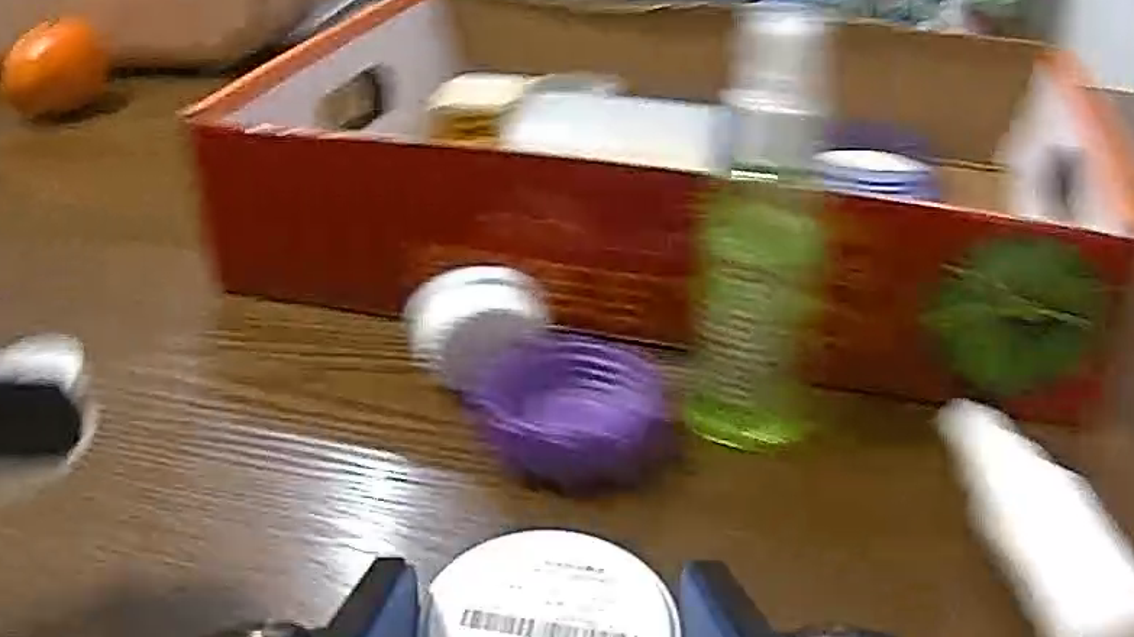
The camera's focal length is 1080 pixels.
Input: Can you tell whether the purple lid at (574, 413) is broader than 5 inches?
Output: no
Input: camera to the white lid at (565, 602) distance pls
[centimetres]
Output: 14.6 centimetres
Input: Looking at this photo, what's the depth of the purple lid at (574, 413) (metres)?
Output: 0.303 metres
